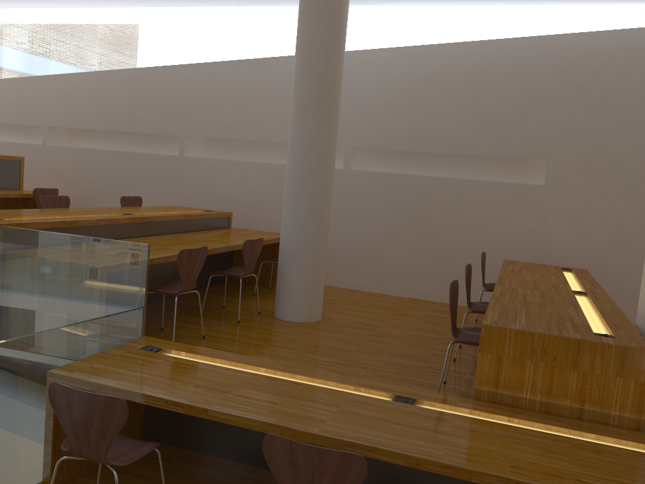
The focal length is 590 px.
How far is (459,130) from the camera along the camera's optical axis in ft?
21.0

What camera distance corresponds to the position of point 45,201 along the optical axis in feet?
18.3

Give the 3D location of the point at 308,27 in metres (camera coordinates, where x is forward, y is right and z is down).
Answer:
(4.91, -0.11, -1.78)

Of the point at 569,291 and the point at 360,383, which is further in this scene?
the point at 569,291

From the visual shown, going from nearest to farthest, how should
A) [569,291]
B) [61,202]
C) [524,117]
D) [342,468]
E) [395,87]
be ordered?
[342,468] < [569,291] < [61,202] < [524,117] < [395,87]

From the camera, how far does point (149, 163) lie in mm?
7700

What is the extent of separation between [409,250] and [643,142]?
258 cm

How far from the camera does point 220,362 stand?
3.20 metres

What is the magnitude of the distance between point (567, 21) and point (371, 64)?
208 cm

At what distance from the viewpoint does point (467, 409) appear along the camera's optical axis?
110 inches

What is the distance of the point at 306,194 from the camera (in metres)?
5.02

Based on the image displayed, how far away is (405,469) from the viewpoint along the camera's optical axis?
3020mm

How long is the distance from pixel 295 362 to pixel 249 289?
8.11ft

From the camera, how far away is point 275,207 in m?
7.17

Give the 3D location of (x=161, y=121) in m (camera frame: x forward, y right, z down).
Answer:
(7.60, -2.06, -1.54)

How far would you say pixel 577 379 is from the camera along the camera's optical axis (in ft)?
9.11

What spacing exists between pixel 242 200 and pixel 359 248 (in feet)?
5.22

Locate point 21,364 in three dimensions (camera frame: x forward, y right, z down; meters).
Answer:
(2.75, -1.39, 0.57)

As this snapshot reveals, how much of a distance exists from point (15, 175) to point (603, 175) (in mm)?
6767

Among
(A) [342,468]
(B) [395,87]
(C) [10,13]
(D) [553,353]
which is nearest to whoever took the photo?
(A) [342,468]

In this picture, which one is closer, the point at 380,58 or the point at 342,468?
the point at 342,468

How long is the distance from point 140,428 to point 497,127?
465 cm

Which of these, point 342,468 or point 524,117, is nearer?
point 342,468
